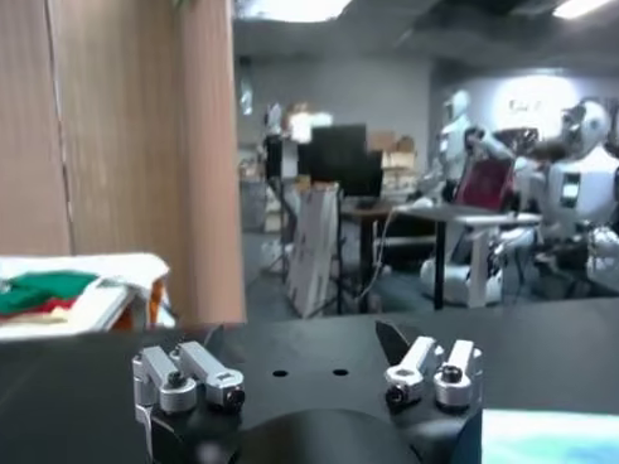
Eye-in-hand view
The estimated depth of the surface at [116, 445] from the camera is 0.358 m.
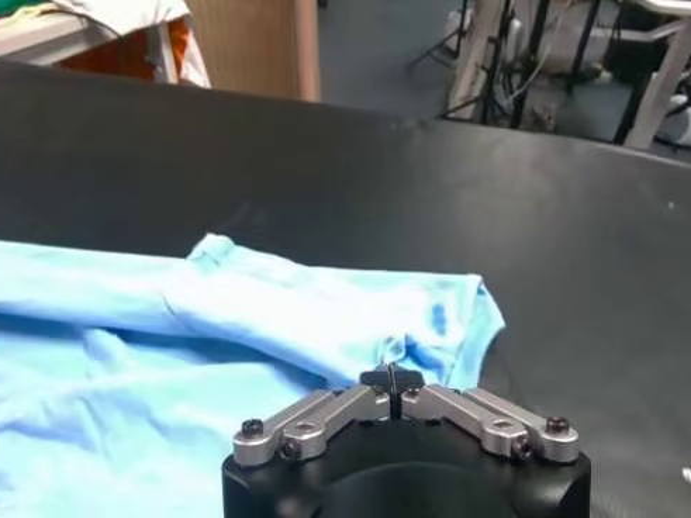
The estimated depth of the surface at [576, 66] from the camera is 2.948 m.
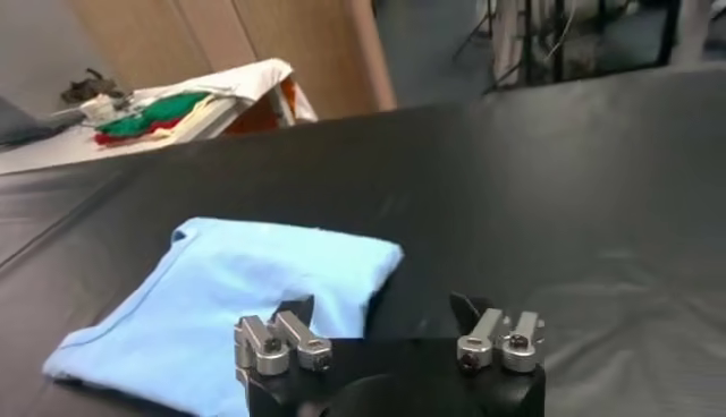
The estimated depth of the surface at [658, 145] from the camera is 0.362 m.
